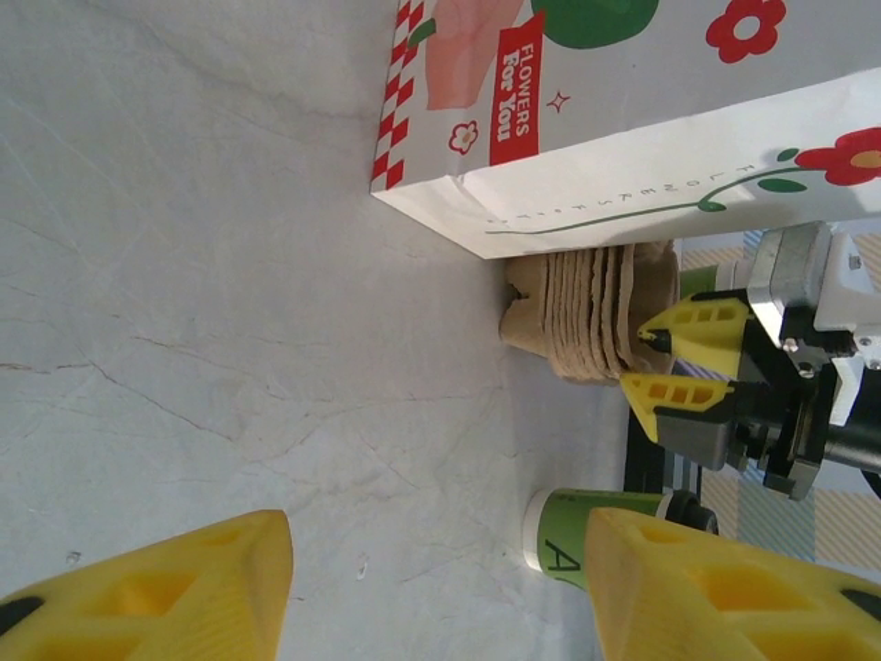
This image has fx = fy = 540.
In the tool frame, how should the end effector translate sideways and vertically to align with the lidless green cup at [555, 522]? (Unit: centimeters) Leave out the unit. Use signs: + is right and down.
8.8, 22.1
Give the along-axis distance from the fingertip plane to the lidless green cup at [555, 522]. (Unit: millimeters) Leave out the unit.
221
